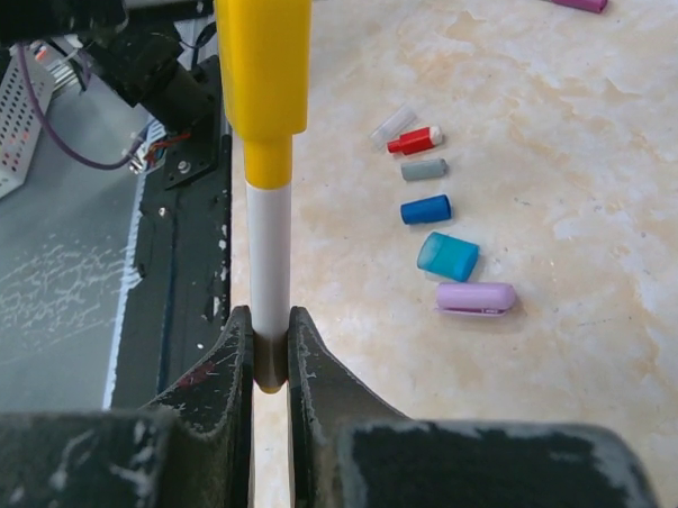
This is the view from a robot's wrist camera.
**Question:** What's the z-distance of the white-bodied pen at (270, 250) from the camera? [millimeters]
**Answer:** 104 millimeters.

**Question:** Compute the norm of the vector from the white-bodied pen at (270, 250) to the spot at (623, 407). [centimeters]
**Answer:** 21.8 centimeters.

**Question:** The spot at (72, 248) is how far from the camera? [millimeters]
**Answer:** 542 millimeters.

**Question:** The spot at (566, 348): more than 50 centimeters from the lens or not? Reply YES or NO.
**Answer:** NO.

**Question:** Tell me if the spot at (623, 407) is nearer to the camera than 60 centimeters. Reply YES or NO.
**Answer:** YES.

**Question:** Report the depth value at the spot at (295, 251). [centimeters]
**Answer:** 38.9 centimeters.

